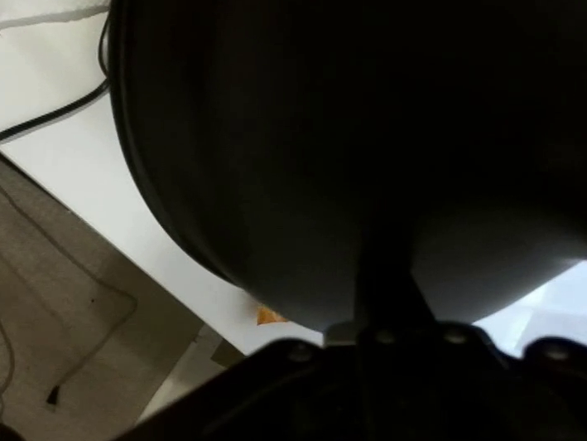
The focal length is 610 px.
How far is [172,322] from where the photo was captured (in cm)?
160.5

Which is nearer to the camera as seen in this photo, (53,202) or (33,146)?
(33,146)

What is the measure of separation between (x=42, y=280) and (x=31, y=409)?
1.006ft

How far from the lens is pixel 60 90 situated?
617 mm

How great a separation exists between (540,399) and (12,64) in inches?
23.94

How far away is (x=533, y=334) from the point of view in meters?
0.851

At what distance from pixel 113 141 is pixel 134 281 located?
0.932 meters

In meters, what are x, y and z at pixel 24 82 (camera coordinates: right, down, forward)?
(-0.265, -0.135, 0.596)

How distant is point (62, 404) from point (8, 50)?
3.577 ft

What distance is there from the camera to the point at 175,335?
1.612 meters

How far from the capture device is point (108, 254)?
1482 millimetres

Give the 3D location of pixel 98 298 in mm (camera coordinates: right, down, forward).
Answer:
(-481, 193, 1476)

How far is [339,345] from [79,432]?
1.530 meters

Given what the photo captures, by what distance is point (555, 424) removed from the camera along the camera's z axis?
93 millimetres

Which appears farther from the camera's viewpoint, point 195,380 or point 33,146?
point 195,380

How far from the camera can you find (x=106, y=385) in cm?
150.6

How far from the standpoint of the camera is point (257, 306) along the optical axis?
30.83 inches

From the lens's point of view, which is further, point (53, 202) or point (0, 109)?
point (53, 202)

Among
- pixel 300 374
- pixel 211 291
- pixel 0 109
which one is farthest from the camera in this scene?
pixel 211 291

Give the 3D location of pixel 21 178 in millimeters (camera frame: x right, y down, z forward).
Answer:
(-609, -93, 1348)

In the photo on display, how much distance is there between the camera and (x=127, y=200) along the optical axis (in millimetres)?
671

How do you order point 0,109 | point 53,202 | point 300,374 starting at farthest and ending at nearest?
point 53,202 → point 0,109 → point 300,374

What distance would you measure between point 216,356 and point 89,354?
314mm
